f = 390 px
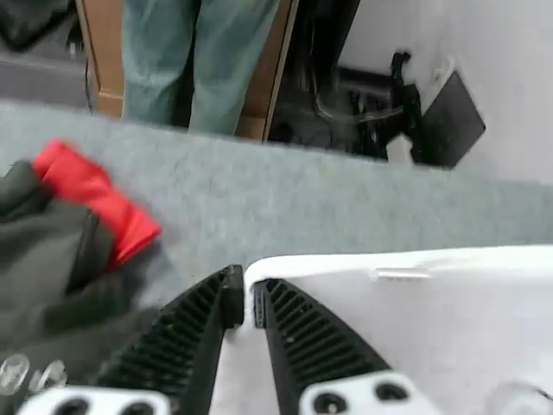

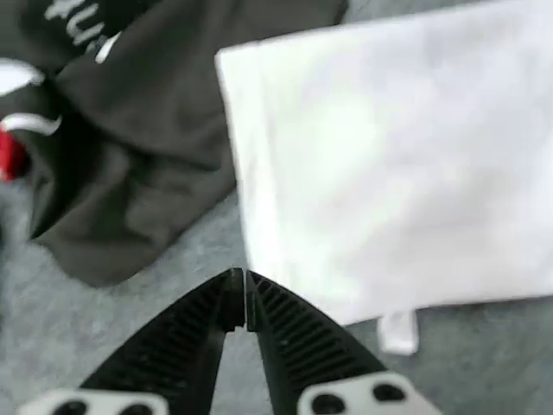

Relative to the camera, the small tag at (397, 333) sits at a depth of 20 cm.
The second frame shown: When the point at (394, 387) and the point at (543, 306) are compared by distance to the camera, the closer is the point at (394, 387).
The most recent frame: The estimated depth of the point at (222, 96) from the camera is 21 cm.
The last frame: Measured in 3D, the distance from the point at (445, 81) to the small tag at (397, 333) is 13 cm.
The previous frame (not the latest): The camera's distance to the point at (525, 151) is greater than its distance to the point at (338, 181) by 58 cm.
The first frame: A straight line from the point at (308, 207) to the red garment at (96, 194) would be 19 cm long.
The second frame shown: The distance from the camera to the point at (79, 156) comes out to 19 cm.
